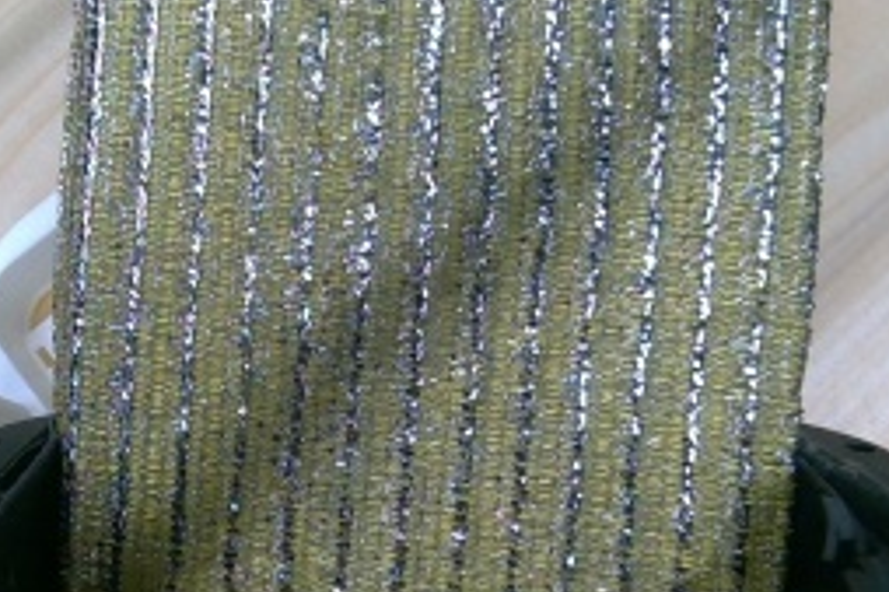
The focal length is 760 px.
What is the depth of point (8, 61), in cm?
18.5
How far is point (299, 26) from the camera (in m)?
0.078
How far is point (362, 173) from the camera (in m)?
0.078
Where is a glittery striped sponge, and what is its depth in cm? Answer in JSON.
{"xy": [439, 222], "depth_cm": 7.8}
